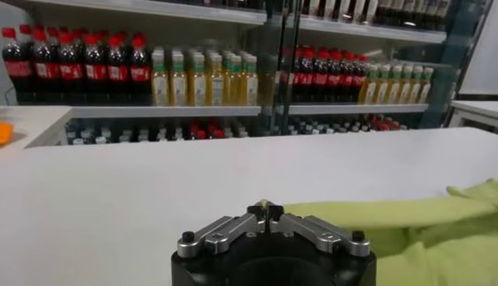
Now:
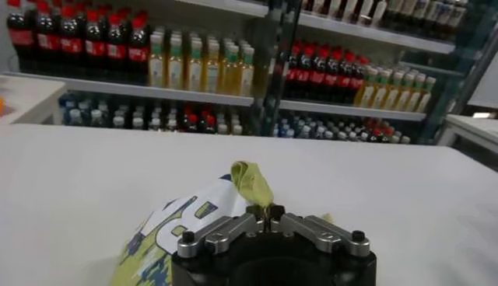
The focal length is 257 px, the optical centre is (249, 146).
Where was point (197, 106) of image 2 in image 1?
[204, 121]
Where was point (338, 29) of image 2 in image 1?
[334, 29]
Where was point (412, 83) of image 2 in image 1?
[411, 75]
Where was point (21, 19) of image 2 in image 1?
[18, 51]
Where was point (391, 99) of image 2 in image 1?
[393, 92]
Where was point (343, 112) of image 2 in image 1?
[349, 111]
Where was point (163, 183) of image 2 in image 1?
[208, 189]
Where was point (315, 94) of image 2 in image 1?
[320, 96]
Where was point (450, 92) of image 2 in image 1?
[448, 81]
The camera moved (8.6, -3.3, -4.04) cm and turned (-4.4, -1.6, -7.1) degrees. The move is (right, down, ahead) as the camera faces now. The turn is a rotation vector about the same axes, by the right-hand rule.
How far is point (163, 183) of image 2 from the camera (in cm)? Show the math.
In image 1: (208, 189)
Lens distortion: small
With the camera's turn undone = (208, 189) rotated by (4.4, 1.6, 7.1) degrees = (212, 164)
Shift in x = 212 − 163 = 49 px
Pixels from centre = 212 − 249 = -37 px
Depth = (focal length × move right − pixels from centre × move ahead) / shift = (257 × 8.6 − (-37) × (-4.04)) / 49 = (2210.2 − 149.48) / 49 = 2060.72 / 49 = 42.1 cm
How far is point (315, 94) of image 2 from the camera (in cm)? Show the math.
In image 1: (320, 96)
Lens distortion: small
With the camera's turn undone = (320, 96) rotated by (4.4, 1.6, 7.1) degrees = (336, 85)
Shift in x = 336 − 315 = 21 px
Pixels from centre = 336 − 249 = 87 px
Depth = (focal length × move right − pixels from centre × move ahead) / shift = (257 × 8.6 − 87 × (-4.04)) / 21 = (2210.2 − (-351.48)) / 21 = 2561.68 / 21 = 122.0 cm
